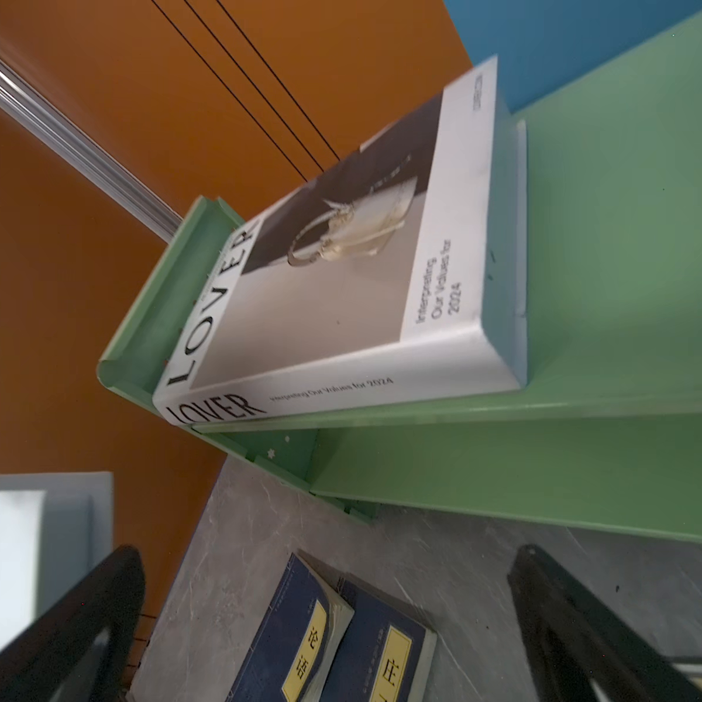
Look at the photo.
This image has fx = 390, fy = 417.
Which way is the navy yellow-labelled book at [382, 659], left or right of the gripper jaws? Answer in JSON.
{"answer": "right"}

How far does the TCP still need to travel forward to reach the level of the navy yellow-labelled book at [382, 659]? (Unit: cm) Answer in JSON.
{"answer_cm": 15.5}

